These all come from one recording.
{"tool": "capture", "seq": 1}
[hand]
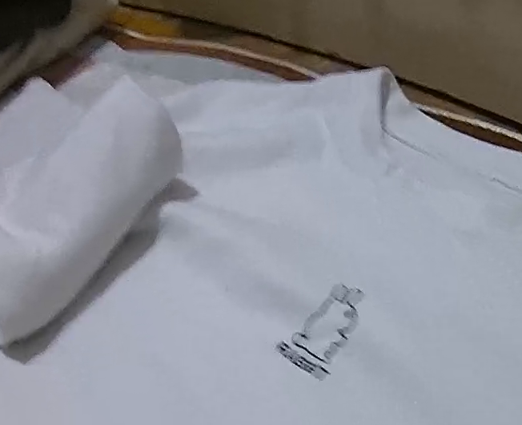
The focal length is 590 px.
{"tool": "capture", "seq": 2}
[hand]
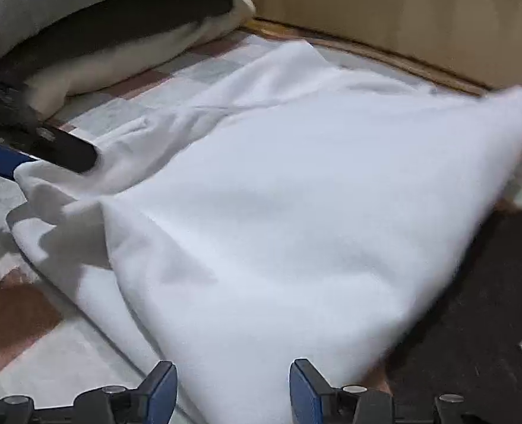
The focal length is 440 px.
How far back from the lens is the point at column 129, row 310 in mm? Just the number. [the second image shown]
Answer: 210
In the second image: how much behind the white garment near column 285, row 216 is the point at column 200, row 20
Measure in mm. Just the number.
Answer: 302
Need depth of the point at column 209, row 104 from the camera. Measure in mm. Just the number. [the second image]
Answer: 315
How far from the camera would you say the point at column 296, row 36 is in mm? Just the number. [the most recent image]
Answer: 573
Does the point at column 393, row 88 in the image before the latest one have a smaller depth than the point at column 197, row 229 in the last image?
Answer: No.
